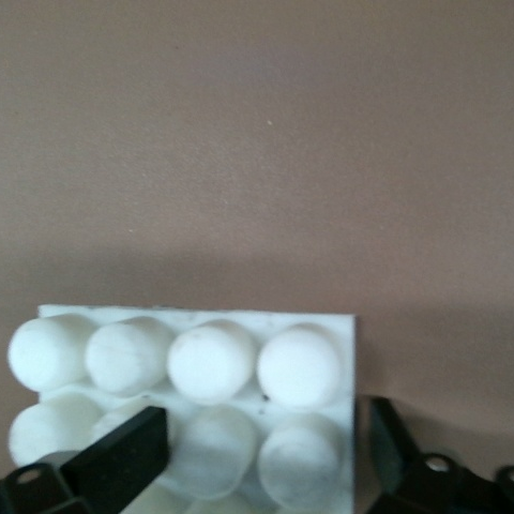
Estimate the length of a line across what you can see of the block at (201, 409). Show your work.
Actual size ≈ 12.0 cm
Edge pixels: (25, 409), (352, 409)
Size in the image = 352 - 25 = 327 px
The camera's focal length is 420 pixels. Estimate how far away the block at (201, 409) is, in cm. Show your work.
Distance = focal length · actual size / size in the image = 420 · 12.0 / 327 = 15.4 cm
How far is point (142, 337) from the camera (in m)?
0.146
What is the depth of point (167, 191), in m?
0.161
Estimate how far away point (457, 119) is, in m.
0.141
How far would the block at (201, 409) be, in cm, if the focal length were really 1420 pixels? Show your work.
Distance = focal length · actual size / size in the image = 1420 · 12.0 / 327 = 52.1 cm
